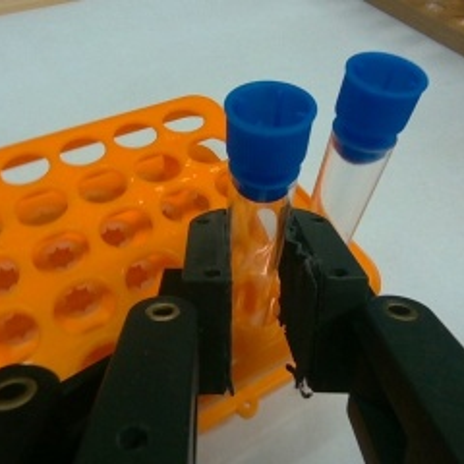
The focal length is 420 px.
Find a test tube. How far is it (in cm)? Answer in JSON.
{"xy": [385, 82], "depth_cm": 8.4}
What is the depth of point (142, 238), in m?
0.142
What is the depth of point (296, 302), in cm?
8.5
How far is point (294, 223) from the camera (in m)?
0.094
